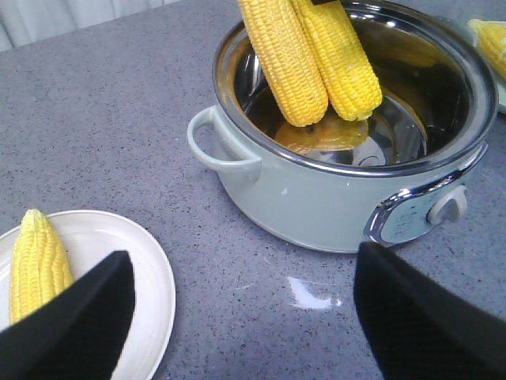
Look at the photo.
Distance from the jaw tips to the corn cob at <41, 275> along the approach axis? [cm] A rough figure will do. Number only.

17

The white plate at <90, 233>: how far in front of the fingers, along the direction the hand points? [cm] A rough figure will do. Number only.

23

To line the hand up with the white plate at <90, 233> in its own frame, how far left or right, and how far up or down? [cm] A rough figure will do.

left by 15, down by 12

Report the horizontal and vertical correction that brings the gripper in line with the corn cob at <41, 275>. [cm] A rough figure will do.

left by 16, down by 12

